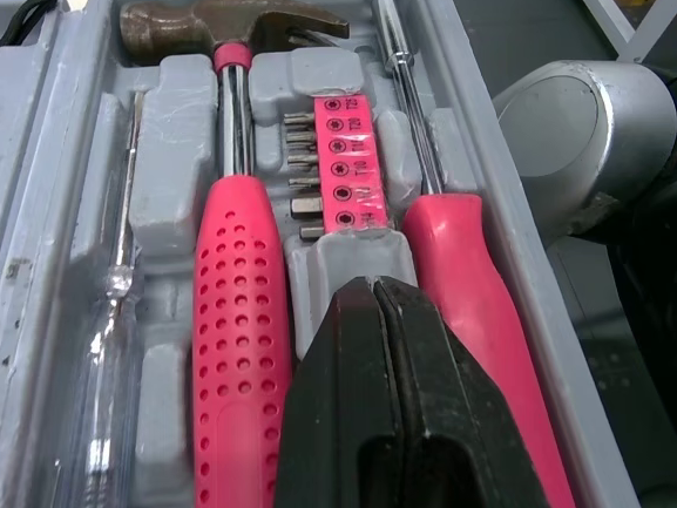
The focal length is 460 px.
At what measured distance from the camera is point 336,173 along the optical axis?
0.119 m

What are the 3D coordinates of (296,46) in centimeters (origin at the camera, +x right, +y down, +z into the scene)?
(-1.4, -6.7, 14.8)

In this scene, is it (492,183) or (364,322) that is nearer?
(364,322)

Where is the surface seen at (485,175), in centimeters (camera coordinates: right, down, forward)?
(3.9, -2.1, 12.2)

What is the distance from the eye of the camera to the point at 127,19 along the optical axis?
0.146 m

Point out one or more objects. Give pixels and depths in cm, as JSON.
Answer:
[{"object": "pink bit strip", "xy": [349, 163], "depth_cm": 12.1}]

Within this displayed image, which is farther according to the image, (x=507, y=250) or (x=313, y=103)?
(x=313, y=103)

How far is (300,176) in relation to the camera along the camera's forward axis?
0.126 metres

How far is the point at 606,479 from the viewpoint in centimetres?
8.8

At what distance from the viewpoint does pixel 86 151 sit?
0.393 feet

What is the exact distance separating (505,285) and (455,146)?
0.044 m

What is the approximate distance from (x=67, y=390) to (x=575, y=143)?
22.2 cm

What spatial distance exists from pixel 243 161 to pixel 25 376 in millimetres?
70

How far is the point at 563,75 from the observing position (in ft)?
0.742

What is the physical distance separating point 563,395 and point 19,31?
183 millimetres

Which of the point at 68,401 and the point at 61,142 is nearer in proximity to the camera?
the point at 68,401

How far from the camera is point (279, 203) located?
12.4 cm

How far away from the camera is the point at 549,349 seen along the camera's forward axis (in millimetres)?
100
